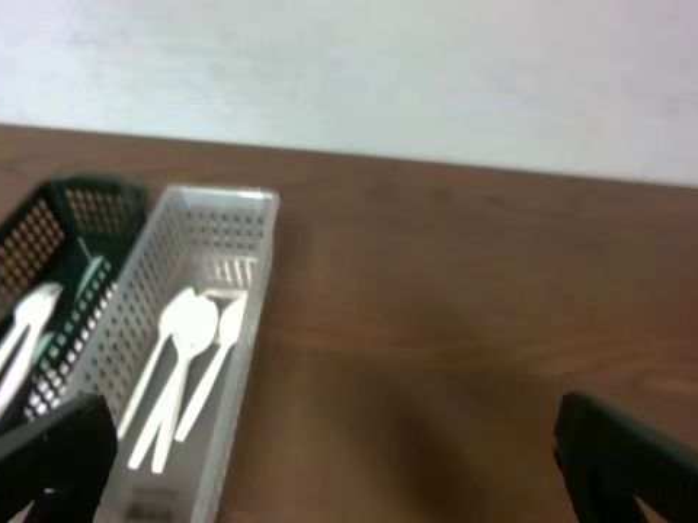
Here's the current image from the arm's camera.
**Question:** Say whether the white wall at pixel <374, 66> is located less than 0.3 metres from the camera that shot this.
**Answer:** No

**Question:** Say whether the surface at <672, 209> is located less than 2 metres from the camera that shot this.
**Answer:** Yes

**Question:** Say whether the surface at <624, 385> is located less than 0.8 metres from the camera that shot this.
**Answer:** Yes

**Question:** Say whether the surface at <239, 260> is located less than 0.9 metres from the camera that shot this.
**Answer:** Yes

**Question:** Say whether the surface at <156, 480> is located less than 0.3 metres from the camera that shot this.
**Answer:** No

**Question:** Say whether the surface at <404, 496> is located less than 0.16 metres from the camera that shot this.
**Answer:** No

